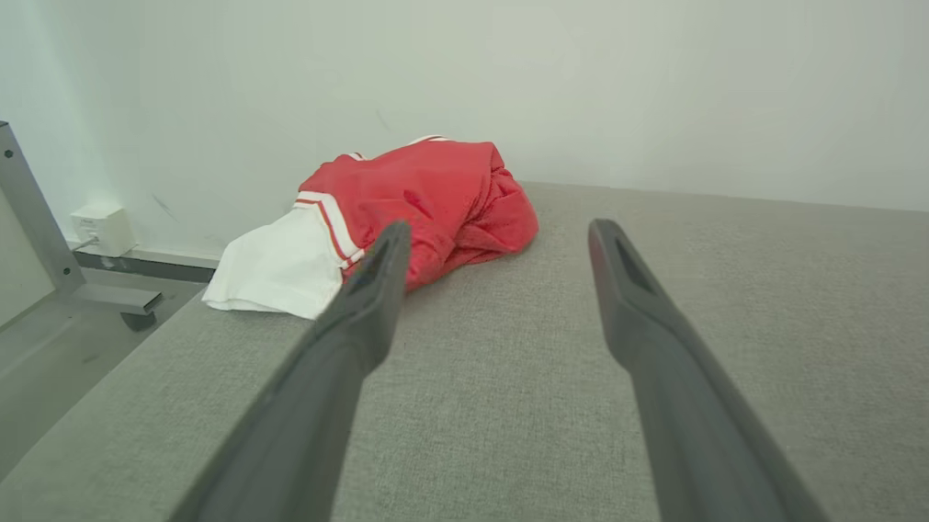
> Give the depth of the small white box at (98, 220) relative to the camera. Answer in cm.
The small white box at (98, 220) sits about 79.1 cm away.
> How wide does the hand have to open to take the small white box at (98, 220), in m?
Maybe 0.097 m.
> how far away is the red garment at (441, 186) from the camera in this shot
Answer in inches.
The red garment at (441, 186) sits about 12.4 in away.
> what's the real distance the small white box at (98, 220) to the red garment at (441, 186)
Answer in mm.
Around 850 mm.
